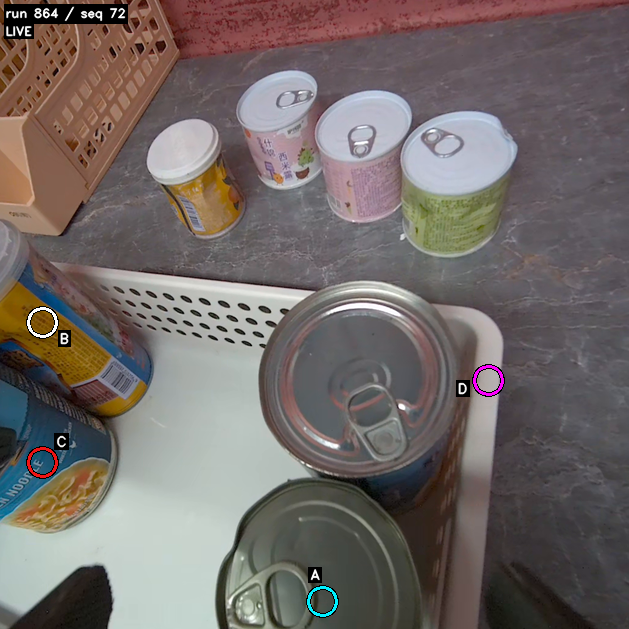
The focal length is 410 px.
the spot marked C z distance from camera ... 24.3 cm
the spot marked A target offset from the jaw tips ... right: 1.0 cm, down: 4.9 cm, forward: 3.2 cm
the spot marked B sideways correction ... left: 15.0 cm
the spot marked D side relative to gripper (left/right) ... right
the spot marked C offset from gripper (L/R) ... left: 14.9 cm
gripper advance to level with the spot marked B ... 16.4 cm
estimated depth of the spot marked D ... 18.8 cm
